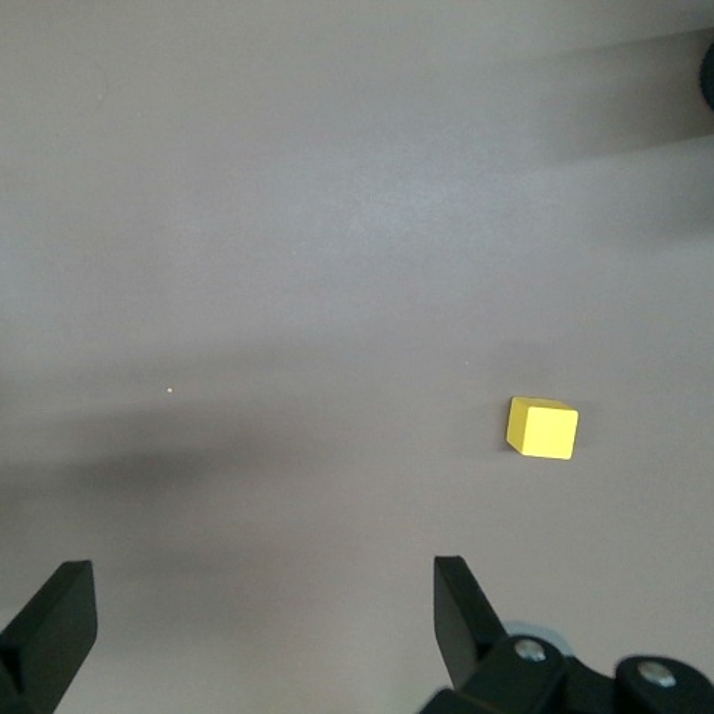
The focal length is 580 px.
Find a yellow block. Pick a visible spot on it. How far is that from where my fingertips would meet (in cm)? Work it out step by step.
Where the fingertips would meet: pixel (264, 568), depth: about 16.4 cm
Yellow block: pixel (542, 424), depth: about 55.8 cm
Forward = object depth - fingertip depth = 55.8 - 16.4 = 39.4 cm
Right of the fingertips: about 24.4 cm
Down from the fingertips: about 0.4 cm
Total distance = sqrt(forward^2 + right^2 + down^2) = sqrt(39.4^2 + 24.4^2 + 0.4^2) = 46.3 cm
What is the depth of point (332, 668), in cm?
65.4
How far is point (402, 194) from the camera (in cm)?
57.4
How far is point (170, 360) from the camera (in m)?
0.605
